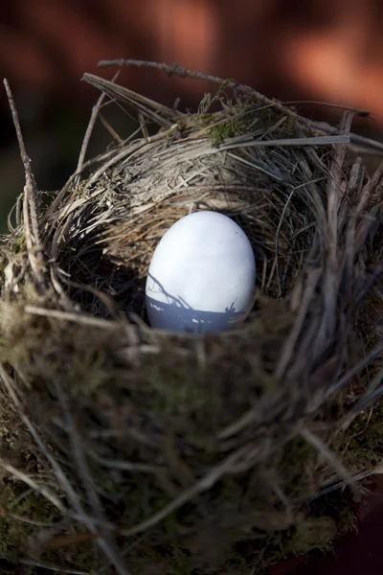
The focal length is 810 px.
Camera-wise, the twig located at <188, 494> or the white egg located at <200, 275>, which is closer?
The twig
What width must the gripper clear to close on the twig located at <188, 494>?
About 0.3cm
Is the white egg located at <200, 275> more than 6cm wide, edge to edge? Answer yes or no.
No
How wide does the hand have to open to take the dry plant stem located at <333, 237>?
About 0.3cm
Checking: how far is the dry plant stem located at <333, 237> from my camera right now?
About 28.6cm
